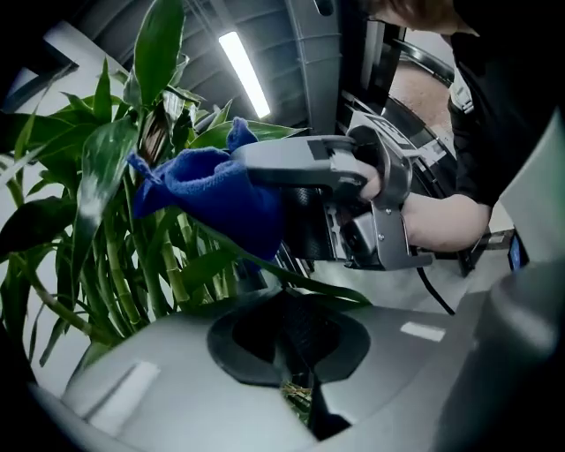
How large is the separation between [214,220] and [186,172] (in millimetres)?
41

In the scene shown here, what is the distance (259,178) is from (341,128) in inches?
125.31

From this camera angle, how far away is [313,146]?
101 millimetres

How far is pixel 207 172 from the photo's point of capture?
9.6 centimetres

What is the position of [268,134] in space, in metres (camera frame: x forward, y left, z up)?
(0.164, 0.019, 0.123)

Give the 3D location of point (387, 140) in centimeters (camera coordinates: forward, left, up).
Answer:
(9.7, -10.3, 8.0)

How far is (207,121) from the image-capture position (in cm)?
121.6

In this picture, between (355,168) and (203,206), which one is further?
(355,168)

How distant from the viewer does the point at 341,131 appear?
7.777 feet

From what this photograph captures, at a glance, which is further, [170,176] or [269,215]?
[269,215]

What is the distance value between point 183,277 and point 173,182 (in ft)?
0.306

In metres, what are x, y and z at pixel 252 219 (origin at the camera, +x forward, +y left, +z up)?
(0.098, 0.022, 0.003)

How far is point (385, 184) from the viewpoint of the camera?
0.302 ft

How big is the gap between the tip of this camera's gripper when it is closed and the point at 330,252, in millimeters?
53

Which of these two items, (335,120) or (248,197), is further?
(335,120)

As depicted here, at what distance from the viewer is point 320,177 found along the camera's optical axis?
0.104m

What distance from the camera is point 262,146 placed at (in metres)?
0.102

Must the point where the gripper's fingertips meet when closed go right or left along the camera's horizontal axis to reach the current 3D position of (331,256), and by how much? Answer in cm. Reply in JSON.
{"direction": "right", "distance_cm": 4.3}

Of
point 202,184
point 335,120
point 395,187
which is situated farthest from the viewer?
point 335,120

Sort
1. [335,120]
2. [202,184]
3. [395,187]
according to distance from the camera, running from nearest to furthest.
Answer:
[202,184], [395,187], [335,120]

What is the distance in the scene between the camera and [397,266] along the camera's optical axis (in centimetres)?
9.0

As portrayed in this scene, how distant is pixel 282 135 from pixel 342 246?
0.162m

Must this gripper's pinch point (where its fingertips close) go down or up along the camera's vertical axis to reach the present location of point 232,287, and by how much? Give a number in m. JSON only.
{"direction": "down", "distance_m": 0.054}

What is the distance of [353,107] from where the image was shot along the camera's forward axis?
1320 millimetres

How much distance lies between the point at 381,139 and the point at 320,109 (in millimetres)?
2509

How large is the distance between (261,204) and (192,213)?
0.161 feet

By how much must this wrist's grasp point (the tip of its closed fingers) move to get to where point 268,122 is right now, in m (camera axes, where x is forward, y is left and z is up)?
(1.826, 0.234, 1.770)
